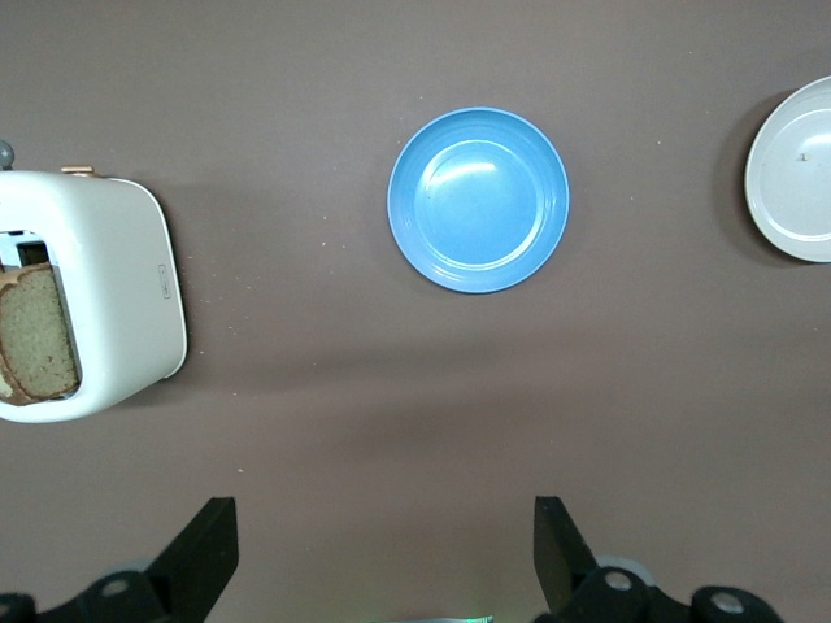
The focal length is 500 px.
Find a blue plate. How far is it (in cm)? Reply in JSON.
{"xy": [477, 197], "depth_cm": 56.2}
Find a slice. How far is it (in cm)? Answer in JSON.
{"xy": [39, 370], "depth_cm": 41.4}
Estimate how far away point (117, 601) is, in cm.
9.8
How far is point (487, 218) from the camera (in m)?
0.566
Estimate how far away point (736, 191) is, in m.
0.567
